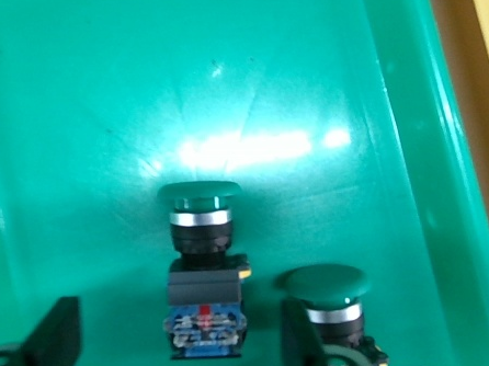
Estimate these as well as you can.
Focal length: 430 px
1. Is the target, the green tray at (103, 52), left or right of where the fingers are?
Left.
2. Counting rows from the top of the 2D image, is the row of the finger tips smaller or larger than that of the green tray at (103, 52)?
Larger.
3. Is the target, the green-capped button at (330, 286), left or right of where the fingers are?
Right.
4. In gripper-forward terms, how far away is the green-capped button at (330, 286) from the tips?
Approx. 33 mm.
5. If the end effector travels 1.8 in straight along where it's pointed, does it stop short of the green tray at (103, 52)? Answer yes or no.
Yes.
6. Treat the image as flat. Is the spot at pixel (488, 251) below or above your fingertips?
Above.
